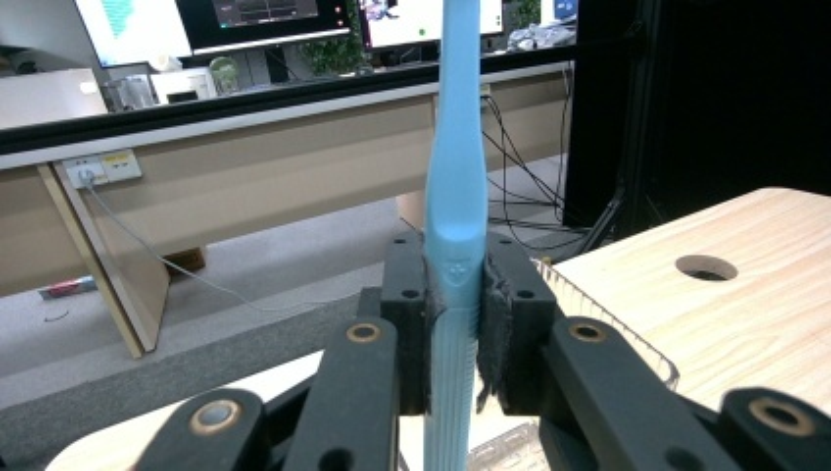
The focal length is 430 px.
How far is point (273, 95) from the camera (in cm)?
87.9
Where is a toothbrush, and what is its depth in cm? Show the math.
Position in the image: (455, 197)
Endpoints: (424, 235), (487, 235)
Span in pixels = 487 - 424 = 63 px
Actual span ≈ 1.3 cm
Depth = focal length × actual span / span in pixels = 430 × 1.3 / 63 = 8.9 cm
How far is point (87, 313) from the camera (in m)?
1.821
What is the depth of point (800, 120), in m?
1.002
